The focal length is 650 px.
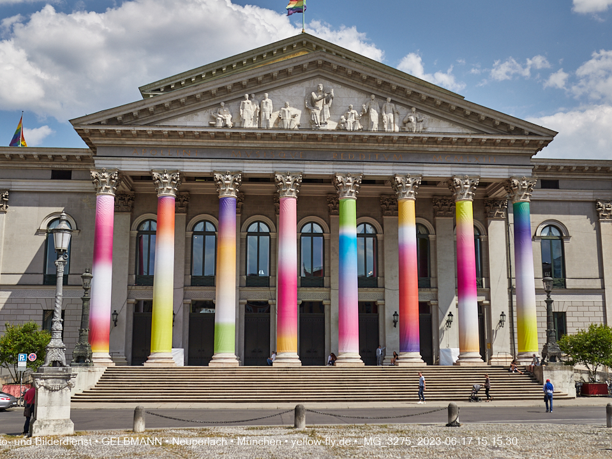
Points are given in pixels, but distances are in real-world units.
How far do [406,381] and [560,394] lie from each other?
25.4 feet

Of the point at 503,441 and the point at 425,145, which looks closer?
the point at 503,441

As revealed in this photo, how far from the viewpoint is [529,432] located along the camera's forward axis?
1871 centimetres

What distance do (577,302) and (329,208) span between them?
59.5 feet

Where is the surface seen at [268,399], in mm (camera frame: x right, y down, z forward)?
(-1764, 8006, 30601)

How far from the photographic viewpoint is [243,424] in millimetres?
21512

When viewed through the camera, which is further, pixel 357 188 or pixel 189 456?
pixel 357 188

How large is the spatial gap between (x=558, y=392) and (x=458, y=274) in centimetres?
826

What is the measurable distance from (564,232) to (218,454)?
35.4 m

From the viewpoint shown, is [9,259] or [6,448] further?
[9,259]

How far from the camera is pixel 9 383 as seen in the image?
124 ft

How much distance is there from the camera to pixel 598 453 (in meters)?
15.1

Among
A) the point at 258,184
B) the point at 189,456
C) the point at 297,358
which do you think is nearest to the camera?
the point at 189,456

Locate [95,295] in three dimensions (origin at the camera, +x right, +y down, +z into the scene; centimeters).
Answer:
(-1124, 355, 3509)

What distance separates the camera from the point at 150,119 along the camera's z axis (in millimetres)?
36851

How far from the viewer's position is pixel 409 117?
3736 cm

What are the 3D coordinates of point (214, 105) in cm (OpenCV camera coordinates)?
(-520, -711, 3727)

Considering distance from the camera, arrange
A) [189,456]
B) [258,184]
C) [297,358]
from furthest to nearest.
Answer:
1. [258,184]
2. [297,358]
3. [189,456]

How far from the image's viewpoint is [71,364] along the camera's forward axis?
3196 cm

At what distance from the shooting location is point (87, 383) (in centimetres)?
3195

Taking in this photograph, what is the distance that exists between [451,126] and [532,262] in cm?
923

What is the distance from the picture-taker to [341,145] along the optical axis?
3727 cm

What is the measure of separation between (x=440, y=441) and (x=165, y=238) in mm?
22551
